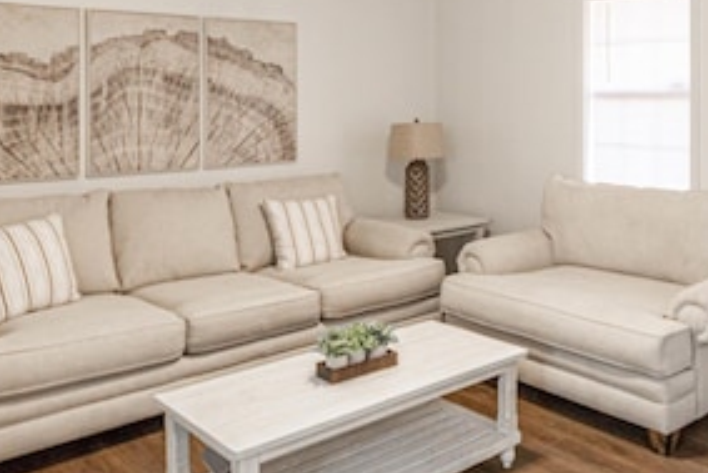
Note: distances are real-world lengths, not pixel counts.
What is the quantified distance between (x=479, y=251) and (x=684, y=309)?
131 centimetres

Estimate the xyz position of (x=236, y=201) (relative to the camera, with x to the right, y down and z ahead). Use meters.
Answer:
(-0.62, -0.21, 4.66)

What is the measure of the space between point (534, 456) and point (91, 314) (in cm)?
194

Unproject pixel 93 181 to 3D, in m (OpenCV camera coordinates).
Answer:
(-1.33, -0.31, 4.54)

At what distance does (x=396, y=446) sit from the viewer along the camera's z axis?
3081 millimetres

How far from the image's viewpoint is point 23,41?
4.24 m

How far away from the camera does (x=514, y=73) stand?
5.02 m

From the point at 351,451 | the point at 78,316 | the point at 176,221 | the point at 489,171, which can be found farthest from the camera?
the point at 489,171

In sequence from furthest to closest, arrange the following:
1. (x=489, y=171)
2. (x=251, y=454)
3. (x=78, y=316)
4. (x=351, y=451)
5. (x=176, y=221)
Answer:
(x=489, y=171)
(x=176, y=221)
(x=78, y=316)
(x=351, y=451)
(x=251, y=454)

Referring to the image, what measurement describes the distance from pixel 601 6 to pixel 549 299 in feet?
6.36

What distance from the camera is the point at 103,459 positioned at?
11.5 feet

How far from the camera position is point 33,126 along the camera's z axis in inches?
170

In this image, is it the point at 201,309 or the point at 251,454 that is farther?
the point at 201,309

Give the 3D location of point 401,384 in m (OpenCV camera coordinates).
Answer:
(0.18, 0.51, 2.86)

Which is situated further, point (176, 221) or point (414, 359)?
point (176, 221)

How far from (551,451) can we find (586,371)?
1.24 ft

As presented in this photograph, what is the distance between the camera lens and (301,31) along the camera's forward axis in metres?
5.06

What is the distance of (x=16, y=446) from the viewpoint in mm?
3284

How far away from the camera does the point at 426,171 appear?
5.32 m

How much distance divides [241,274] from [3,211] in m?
1.13

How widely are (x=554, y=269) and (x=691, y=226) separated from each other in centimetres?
83

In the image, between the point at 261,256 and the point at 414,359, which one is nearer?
the point at 414,359

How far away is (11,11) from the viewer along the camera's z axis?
4192mm
